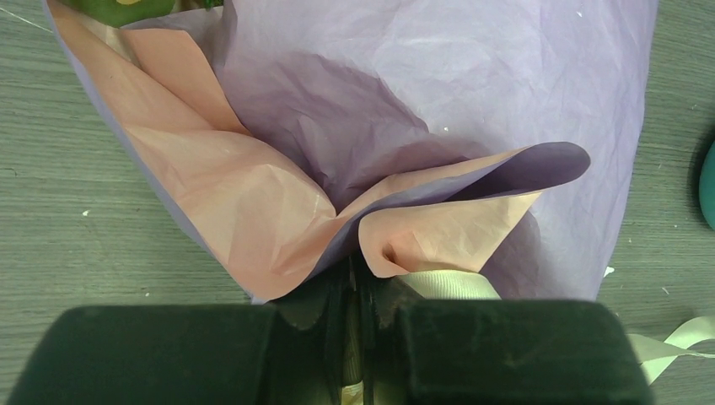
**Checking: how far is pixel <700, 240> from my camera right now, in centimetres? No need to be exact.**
28 cm

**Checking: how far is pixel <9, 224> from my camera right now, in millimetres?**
150 mm

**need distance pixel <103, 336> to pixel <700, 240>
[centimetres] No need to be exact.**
38 cm

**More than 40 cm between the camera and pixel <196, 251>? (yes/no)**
no

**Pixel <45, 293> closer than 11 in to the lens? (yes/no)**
yes

